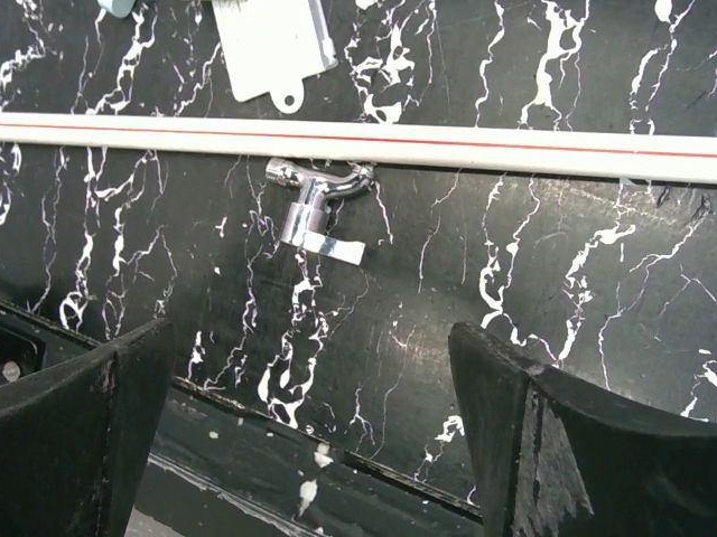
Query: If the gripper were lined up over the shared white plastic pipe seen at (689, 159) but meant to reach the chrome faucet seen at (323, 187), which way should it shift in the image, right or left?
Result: left
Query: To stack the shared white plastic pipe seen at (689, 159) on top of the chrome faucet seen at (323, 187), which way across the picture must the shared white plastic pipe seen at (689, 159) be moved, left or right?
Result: left
